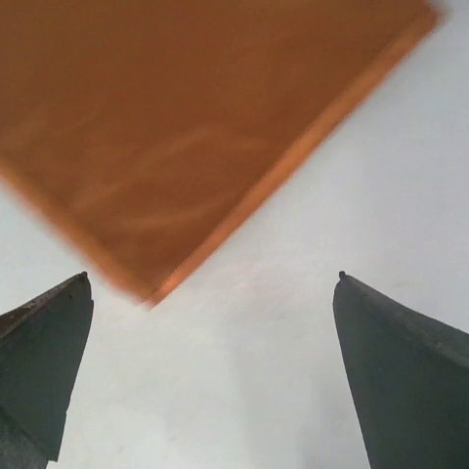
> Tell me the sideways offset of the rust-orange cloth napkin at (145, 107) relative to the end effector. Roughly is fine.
left: 4 cm
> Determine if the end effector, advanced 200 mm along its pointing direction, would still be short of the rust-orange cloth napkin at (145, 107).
nope
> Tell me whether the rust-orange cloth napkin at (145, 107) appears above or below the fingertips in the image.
above
